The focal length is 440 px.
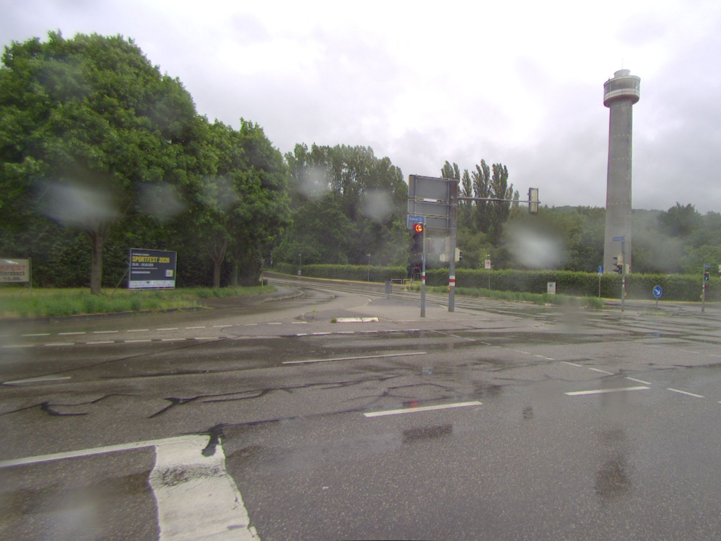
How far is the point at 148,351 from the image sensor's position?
2876 centimetres

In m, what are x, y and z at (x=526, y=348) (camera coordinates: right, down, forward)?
(3.41, 1.55, 8.91)

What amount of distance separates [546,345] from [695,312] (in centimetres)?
4620

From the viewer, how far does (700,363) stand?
7.71 m

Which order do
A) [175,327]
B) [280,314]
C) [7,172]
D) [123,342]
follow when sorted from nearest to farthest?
[123,342]
[175,327]
[280,314]
[7,172]

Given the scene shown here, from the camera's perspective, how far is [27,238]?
37.3 metres

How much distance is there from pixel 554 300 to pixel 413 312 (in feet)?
55.4

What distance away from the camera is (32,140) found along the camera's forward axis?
1828cm

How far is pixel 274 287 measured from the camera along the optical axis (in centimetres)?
3473

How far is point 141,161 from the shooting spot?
1933 centimetres

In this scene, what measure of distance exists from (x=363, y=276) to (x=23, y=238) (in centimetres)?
4808

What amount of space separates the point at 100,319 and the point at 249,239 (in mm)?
23280

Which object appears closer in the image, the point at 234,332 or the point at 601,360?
the point at 601,360

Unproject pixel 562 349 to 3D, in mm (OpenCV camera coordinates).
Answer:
(4277, 1607, 9110)

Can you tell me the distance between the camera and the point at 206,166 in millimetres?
24186

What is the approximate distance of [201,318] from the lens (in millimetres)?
13975

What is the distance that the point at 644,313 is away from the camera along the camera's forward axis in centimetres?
2410

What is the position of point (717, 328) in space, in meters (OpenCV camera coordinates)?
(11.68, 1.84, 13.77)

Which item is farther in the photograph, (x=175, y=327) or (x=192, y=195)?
(x=192, y=195)

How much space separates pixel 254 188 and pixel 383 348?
22213 millimetres

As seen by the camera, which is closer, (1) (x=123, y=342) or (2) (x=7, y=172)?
(1) (x=123, y=342)

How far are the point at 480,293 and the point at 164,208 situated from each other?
25317mm

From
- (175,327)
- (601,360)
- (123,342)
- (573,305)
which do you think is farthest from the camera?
(573,305)
